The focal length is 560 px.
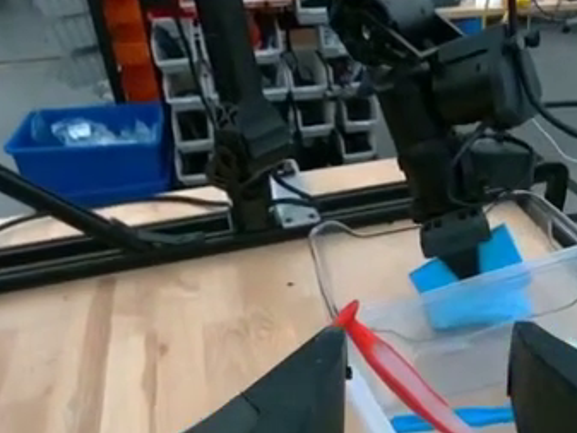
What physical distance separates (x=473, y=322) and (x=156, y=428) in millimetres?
286

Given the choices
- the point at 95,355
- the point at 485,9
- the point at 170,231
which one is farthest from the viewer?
the point at 485,9

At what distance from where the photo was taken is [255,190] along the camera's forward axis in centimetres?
69.1

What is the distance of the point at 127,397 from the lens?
523 millimetres

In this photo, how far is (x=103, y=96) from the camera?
265.7 centimetres

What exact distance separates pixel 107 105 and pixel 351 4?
217.1 cm

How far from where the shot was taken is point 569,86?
11.080ft

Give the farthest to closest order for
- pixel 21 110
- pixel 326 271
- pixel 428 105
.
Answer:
1. pixel 21 110
2. pixel 326 271
3. pixel 428 105

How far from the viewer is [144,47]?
244.4cm

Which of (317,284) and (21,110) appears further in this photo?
(21,110)

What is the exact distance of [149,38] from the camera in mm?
2222

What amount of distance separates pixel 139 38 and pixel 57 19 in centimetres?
34.6

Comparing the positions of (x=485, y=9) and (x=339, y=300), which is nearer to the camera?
(x=339, y=300)

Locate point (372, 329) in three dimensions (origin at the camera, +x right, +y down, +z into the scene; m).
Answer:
(0.058, 0.077, 0.370)

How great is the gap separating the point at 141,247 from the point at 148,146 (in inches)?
61.32

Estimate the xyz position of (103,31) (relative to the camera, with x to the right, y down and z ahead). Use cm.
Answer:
(-74.5, -75.6, 245.4)

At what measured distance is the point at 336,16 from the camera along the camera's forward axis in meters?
0.457

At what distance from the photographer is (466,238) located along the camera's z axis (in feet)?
1.393

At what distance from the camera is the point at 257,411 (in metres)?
0.069

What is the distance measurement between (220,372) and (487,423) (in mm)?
257

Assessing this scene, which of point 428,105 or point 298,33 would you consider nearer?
point 428,105

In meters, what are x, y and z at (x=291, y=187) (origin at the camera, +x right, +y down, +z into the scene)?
(0.007, -0.038, 0.747)

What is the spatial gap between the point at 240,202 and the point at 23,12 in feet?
19.311
